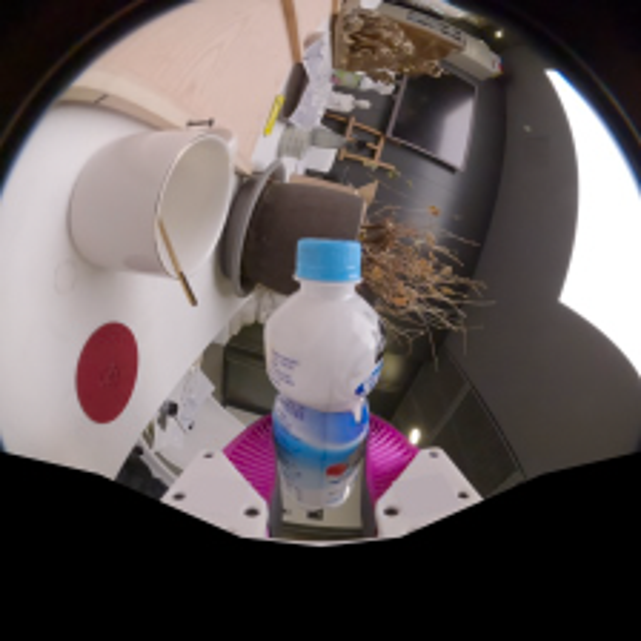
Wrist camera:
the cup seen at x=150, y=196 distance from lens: 7.5cm
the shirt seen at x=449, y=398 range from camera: not in the image
